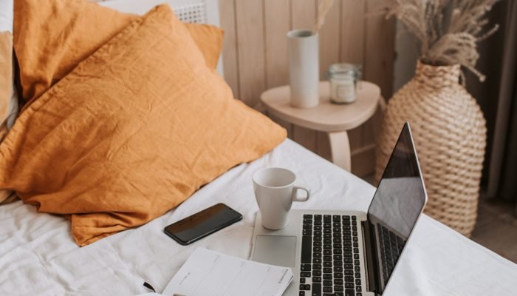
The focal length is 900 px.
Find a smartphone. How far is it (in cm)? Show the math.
Position in the image: (202, 223)
Opposite edges: (168, 235), (237, 212)
Span in pixels = sqrt((237 - 168)^2 + (235 - 212)^2) = 73 px
Real span: about 13.4 cm
Depth = focal length * real span / span in pixels = 900 * 13.4 / 73 = 165.2 cm
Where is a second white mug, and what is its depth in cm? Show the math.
Position in the image: (276, 195)
Opposite edges: (276, 229), (277, 167)
Span in pixels = sqrt((277 - 276)^2 + (229 - 167)^2) = 62 px
Real span: about 11.2 cm
Depth = focal length * real span / span in pixels = 900 * 11.2 / 62 = 162.6 cm
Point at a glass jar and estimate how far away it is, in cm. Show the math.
Position in the image: (343, 82)
Opposite edges: (341, 103), (346, 64)
Span in pixels = sqrt((346 - 341)^2 + (103 - 64)^2) = 39 px
Real span: about 9.5 cm
Depth = focal length * real span / span in pixels = 900 * 9.5 / 39 = 219.2 cm
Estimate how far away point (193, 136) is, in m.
1.79
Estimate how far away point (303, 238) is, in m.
1.61
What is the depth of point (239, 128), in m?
1.86
